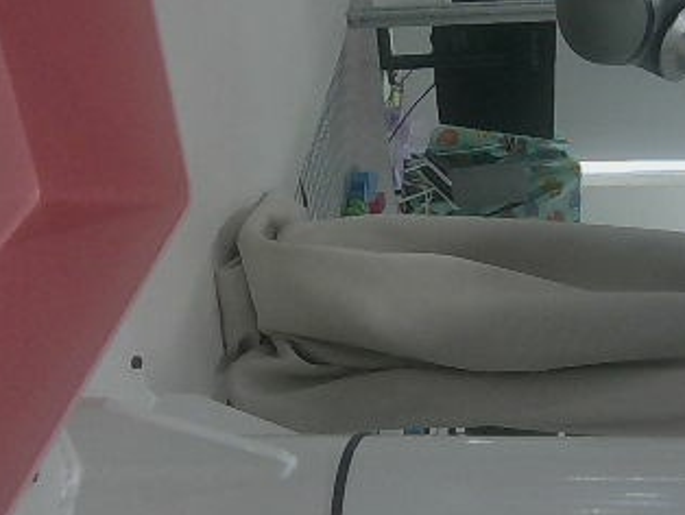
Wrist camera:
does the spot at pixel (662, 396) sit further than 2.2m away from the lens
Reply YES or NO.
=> NO
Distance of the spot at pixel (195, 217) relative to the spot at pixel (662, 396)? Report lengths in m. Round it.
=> Straight line: 0.50m.
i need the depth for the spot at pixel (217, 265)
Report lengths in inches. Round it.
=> Its depth is about 41in.
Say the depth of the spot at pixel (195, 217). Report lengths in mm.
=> Its depth is about 977mm.
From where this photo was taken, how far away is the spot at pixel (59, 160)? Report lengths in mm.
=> About 658mm.
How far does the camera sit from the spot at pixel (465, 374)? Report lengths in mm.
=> Close to 1032mm.
